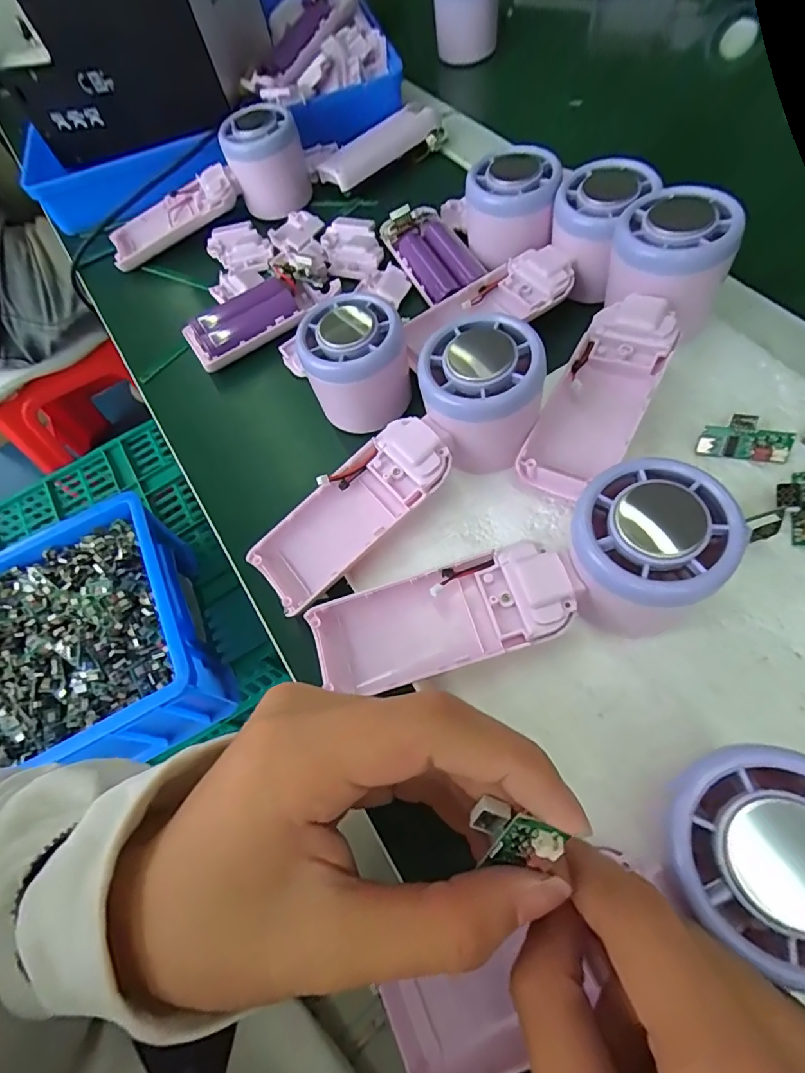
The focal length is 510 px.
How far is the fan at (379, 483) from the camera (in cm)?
24.9
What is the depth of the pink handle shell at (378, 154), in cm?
39.9
